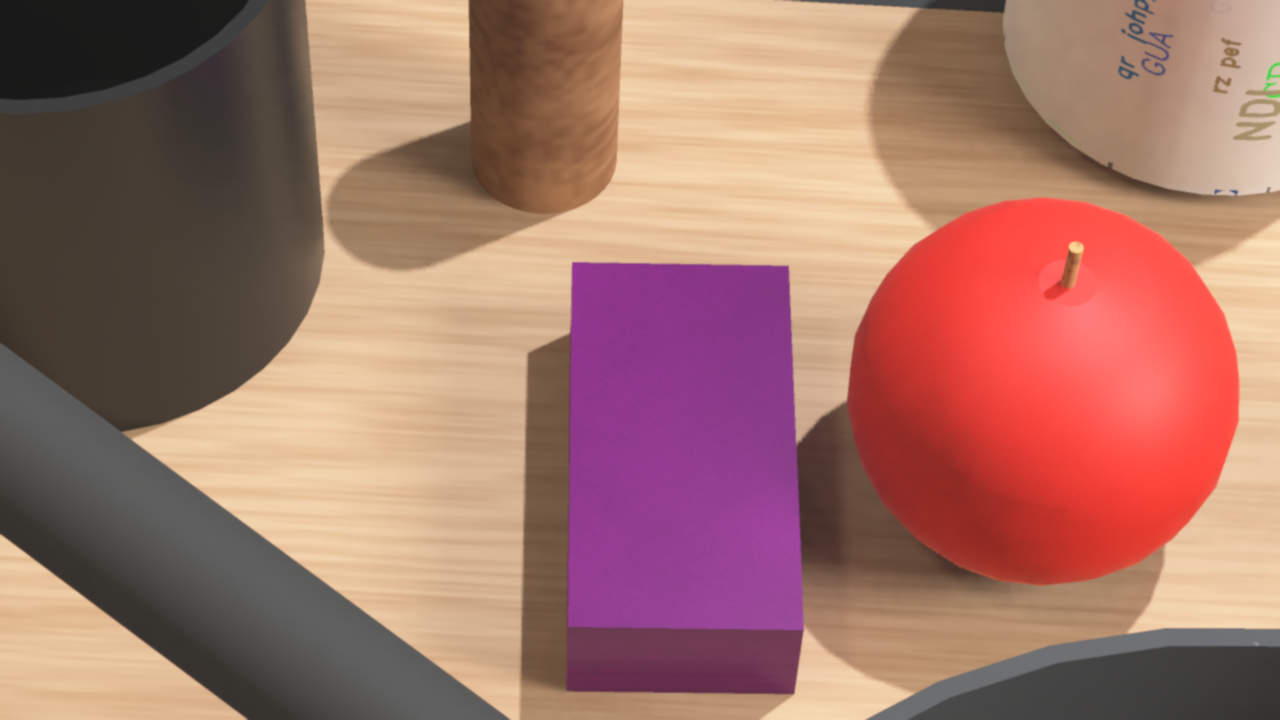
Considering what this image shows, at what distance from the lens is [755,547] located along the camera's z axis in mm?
566

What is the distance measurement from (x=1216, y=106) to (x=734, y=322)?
0.352 feet

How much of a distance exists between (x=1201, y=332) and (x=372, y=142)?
0.609ft

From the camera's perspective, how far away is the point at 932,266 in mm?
560

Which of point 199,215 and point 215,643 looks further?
point 199,215

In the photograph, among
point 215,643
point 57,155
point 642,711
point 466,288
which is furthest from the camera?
point 466,288

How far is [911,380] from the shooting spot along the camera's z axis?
0.552m

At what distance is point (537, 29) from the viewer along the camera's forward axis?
1.947ft

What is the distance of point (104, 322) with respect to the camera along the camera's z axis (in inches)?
22.65

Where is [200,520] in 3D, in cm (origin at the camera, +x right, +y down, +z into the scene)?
(-6.2, 2.3, 43.9)

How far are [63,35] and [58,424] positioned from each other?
213mm

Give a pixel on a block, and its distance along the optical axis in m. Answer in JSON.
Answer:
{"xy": [682, 481], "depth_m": 0.574}

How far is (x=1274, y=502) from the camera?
1.979ft

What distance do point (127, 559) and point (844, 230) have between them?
0.239 m

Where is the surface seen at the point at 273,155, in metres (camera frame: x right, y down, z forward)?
(-0.067, -0.037, 0.572)

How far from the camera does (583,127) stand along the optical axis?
0.620 metres

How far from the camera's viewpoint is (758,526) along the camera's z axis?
0.569 m

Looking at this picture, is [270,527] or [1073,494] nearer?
[1073,494]
